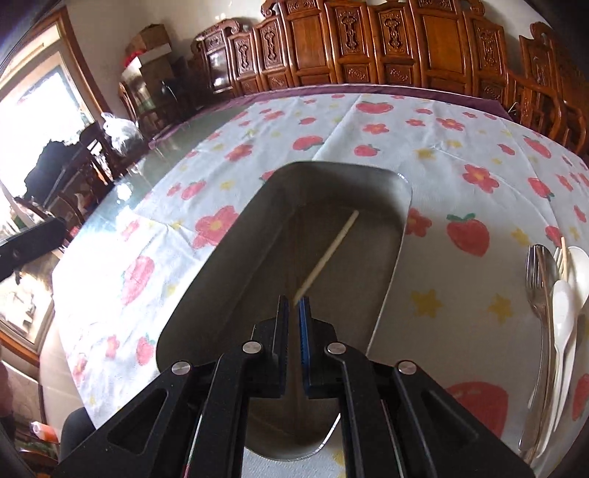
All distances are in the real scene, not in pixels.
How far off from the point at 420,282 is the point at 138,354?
0.915 ft

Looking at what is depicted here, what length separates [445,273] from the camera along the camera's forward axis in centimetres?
15.5

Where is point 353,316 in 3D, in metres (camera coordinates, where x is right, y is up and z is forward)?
(0.045, -0.050, 0.158)

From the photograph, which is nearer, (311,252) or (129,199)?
(311,252)

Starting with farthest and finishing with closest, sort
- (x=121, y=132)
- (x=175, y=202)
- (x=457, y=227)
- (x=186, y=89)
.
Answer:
(x=186, y=89), (x=121, y=132), (x=175, y=202), (x=457, y=227)

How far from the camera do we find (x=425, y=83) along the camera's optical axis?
721 mm

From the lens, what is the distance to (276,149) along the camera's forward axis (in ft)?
1.136

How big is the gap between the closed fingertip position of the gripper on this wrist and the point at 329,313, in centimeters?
4.6

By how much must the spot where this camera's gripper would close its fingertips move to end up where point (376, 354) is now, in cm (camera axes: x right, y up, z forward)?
(5.7, -3.7, 0.7)

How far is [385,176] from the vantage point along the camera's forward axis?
0.546 feet

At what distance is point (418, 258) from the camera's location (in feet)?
0.561

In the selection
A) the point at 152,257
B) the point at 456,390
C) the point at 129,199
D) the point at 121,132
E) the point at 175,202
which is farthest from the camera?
the point at 121,132

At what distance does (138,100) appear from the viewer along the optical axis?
1.200 m

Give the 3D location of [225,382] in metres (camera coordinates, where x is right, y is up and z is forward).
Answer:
(-0.021, -0.043, 0.061)

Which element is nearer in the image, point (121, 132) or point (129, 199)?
point (129, 199)

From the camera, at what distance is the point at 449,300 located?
5.57 inches

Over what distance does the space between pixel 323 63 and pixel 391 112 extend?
906mm

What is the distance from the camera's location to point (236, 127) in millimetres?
486

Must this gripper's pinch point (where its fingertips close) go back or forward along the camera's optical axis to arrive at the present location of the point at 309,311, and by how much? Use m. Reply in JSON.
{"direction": "back", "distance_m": 0.023}

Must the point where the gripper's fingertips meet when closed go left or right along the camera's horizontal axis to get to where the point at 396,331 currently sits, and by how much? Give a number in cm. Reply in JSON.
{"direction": "right", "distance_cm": 7.2}

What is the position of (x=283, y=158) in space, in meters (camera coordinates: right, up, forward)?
(-0.014, 0.133, 0.320)

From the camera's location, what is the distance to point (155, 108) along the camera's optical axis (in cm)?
119.2

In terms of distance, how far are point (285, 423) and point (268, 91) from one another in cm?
147.5

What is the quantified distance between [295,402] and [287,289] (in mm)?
92

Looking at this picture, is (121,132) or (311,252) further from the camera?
(121,132)

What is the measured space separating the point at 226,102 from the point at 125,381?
1592 mm

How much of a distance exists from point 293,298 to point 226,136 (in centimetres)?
43.1
